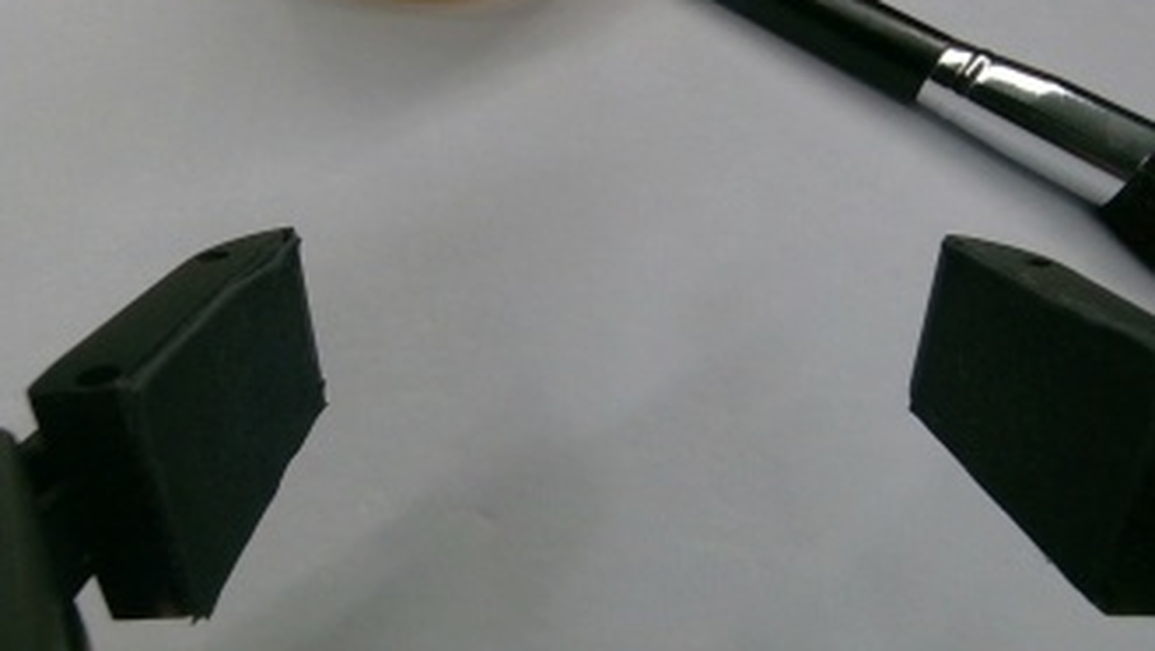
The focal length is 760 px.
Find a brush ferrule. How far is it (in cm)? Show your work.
Position in the image: (1065, 131)
Edges: (935, 69), (1136, 169)
Apparent size = √((1136 - 935)² + (169 - 69)²) = 225 px
Actual size ≈ 5.0 cm
Distance from the camera = focal length · actual size / apparent size = 760 · 5.0 / 225 = 16.9 cm
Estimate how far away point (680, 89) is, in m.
0.196
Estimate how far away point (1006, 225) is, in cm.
18.0
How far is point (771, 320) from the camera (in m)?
0.162
